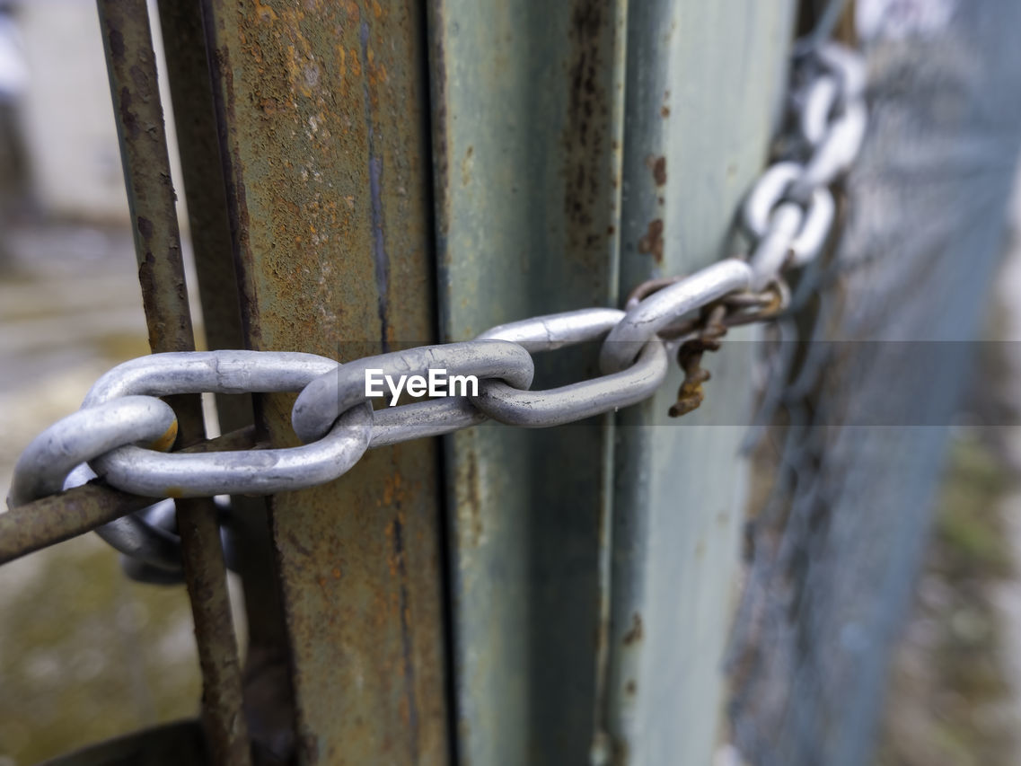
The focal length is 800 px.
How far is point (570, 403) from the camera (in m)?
0.196
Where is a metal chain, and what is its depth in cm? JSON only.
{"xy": [497, 353], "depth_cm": 18.3}
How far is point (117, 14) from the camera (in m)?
0.177
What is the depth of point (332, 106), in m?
0.202
